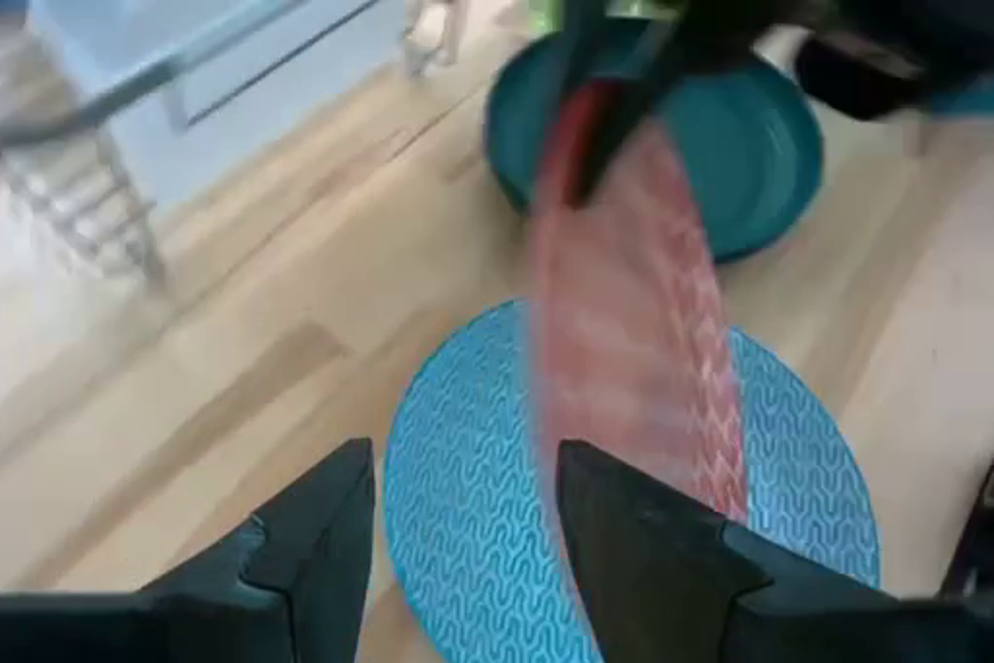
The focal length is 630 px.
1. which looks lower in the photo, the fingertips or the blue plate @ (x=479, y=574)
the blue plate @ (x=479, y=574)
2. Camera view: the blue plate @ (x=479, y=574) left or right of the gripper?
right
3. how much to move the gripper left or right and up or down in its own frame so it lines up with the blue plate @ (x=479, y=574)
19 millimetres right, 127 millimetres down
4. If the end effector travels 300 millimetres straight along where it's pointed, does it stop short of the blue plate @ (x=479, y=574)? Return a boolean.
false
